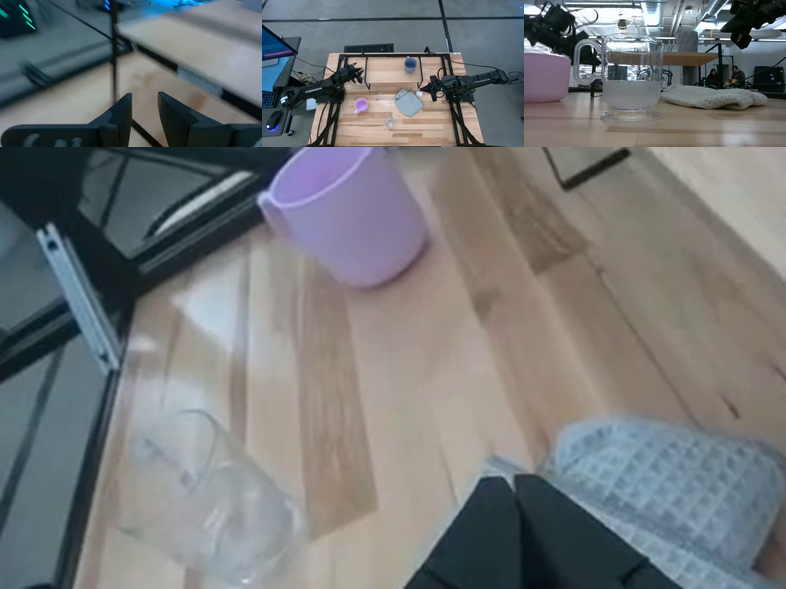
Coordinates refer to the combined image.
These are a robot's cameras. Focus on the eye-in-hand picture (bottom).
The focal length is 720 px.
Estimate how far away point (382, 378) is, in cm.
46.2
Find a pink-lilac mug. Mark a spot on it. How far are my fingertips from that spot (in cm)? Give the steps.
Where the fingertips would meet: pixel (500, 503), depth ~ 10.9 cm
Pink-lilac mug: pixel (347, 200), depth ~ 46.8 cm
Ahead = object depth - fingertip depth = 46.8 - 10.9 = 35.9 cm
Right of the fingertips ~ -6.4 cm
Down from the fingertips ~ -13.6 cm
Total distance = sqrt(ahead**2 + right**2 + down**2) = sqrt(35.9**2 + (-6.4)**2 + (-13.6)**2) = 38.9 cm
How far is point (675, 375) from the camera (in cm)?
35.4
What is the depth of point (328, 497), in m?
0.414
